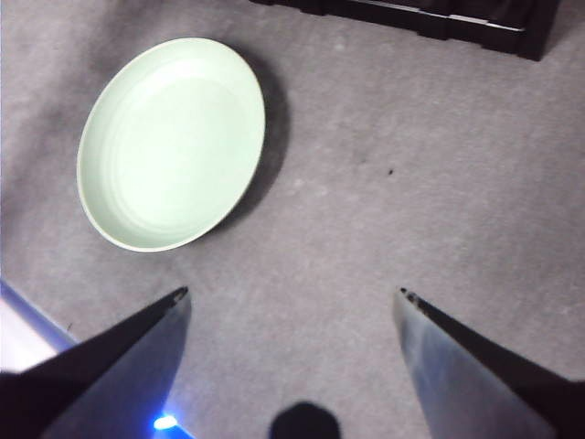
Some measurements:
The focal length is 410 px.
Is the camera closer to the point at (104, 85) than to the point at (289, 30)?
no

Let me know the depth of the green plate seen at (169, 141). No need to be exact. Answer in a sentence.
The green plate seen at (169, 141) lies at roughly 395mm from the camera.

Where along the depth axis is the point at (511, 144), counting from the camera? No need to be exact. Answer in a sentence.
From where the picture was taken, the point at (511, 144) is about 287mm away.

